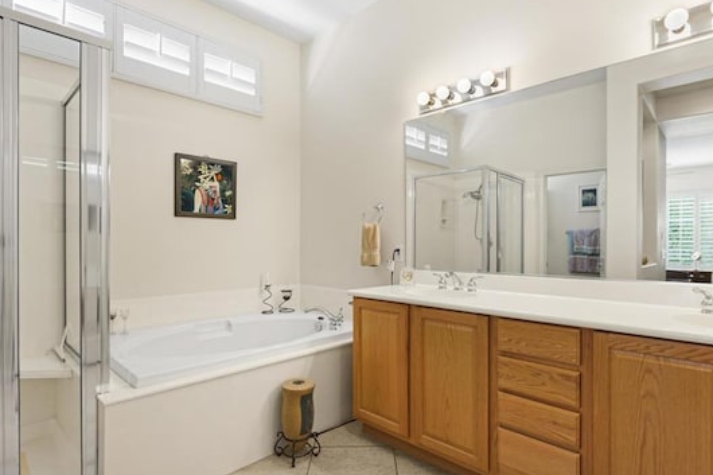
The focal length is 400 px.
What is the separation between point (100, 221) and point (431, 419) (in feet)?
6.05

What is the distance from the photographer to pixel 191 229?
311cm

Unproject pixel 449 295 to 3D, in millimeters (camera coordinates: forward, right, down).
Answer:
(2220, 539, 331)

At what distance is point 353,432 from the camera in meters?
2.49

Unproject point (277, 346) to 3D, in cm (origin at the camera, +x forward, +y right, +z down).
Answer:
(237, -46, 65)

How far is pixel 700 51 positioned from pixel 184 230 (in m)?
3.21

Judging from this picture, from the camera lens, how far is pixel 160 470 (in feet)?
6.08

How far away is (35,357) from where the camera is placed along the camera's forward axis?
183cm

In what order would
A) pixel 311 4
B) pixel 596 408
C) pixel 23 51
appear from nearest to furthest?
pixel 596 408
pixel 23 51
pixel 311 4

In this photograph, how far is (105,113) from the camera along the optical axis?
1.91 m

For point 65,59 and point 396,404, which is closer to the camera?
point 65,59

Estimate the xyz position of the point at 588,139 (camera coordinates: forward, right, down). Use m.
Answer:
(1.98, 1.20, -0.50)

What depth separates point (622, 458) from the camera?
1.34 meters

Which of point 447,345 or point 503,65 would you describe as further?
point 503,65

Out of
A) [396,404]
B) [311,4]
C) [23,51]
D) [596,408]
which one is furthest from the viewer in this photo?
[311,4]

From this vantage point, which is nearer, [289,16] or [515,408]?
[515,408]

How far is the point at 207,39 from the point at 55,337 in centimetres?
237

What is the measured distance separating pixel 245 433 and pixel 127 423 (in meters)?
0.60

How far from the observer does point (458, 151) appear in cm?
254

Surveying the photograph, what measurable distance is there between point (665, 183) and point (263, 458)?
2480 millimetres

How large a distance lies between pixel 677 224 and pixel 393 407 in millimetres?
1655

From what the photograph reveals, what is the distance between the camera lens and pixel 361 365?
7.77 ft

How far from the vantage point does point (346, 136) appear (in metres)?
3.31
